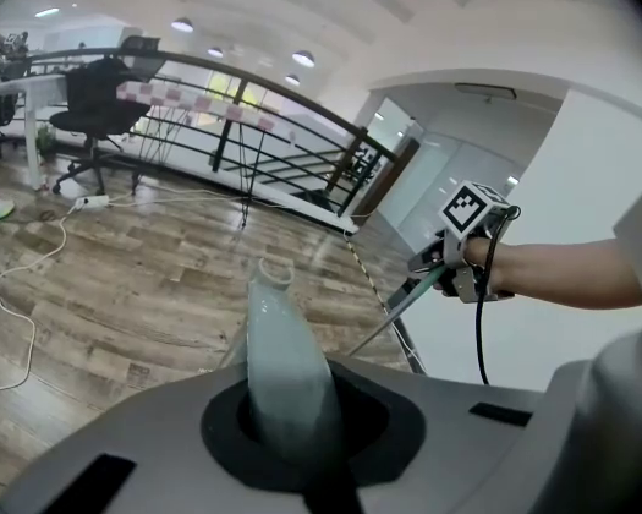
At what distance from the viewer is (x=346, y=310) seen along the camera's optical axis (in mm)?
1215

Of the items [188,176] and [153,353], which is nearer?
[153,353]

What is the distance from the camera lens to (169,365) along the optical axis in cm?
47.7

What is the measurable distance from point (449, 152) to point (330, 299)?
4258 mm

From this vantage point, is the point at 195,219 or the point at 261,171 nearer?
the point at 195,219

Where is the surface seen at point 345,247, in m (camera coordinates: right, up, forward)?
(0.256, 0.096, 1.929)

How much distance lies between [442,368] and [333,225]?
1.65m

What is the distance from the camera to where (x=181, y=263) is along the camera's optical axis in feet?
2.63

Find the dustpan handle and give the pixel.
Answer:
[283, 355]

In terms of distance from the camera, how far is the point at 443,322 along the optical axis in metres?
1.03

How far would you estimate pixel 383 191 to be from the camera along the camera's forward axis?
2.04 meters

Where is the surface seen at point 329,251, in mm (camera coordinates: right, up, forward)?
(79, 51, 1688)

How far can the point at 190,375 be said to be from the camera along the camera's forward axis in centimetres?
49.8

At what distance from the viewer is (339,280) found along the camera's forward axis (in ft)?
4.67

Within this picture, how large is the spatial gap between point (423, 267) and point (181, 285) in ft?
3.07

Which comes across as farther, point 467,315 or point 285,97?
point 285,97

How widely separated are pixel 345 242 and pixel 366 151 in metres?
1.01

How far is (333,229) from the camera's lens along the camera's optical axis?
2.11m
